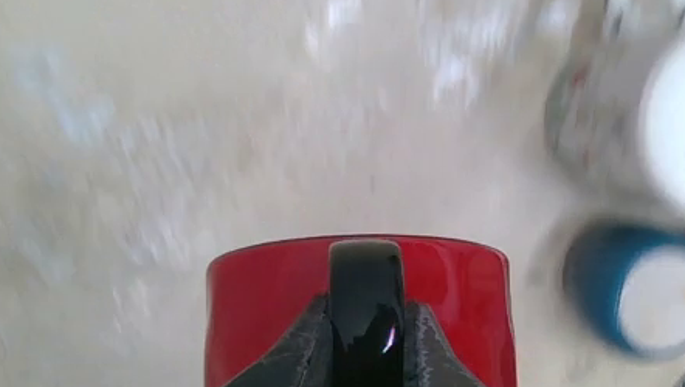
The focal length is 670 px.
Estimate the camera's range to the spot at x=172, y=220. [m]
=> 0.401 metres.
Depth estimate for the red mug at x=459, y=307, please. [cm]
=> 15.7 centimetres.
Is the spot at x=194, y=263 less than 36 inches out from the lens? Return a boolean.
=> True
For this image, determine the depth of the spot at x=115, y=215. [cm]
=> 39.7 centimetres.
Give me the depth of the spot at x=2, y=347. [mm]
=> 400 millimetres.
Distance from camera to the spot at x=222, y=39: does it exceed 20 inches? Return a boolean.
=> False
